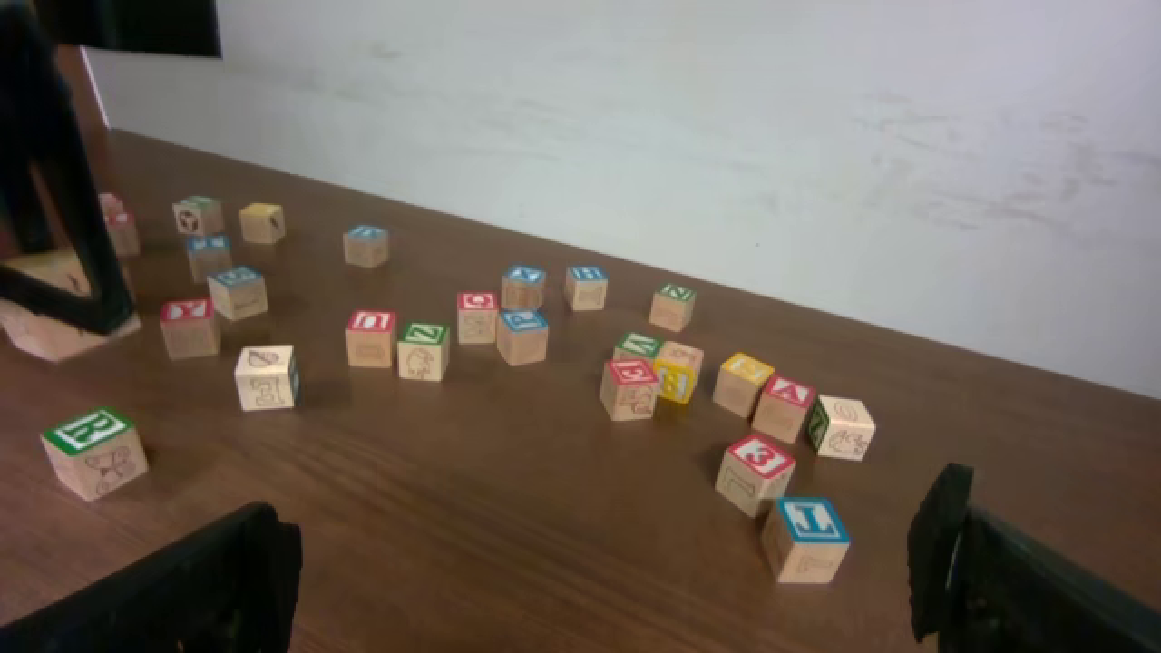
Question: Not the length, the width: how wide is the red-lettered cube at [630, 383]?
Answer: 1.6 in or so.

